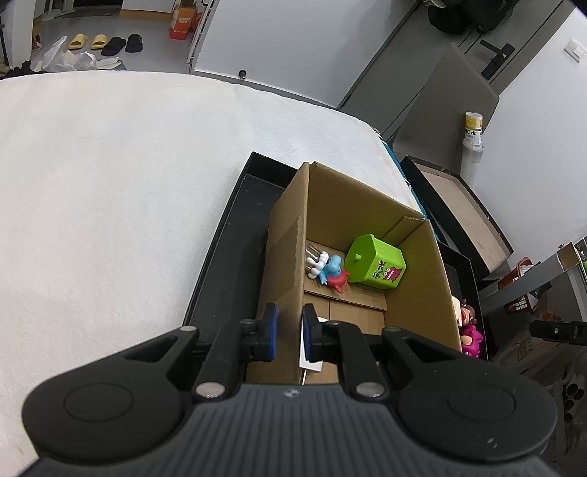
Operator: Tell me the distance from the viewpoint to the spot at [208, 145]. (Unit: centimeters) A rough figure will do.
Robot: About 34 centimeters
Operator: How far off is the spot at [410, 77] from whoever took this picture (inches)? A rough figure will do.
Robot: About 43 inches
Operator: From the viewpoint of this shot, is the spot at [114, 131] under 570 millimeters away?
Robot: Yep
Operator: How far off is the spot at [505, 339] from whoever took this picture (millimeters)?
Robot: About 675 millimeters
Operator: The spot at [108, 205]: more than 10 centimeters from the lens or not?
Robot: Yep
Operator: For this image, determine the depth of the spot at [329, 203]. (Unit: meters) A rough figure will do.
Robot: About 0.27 meters
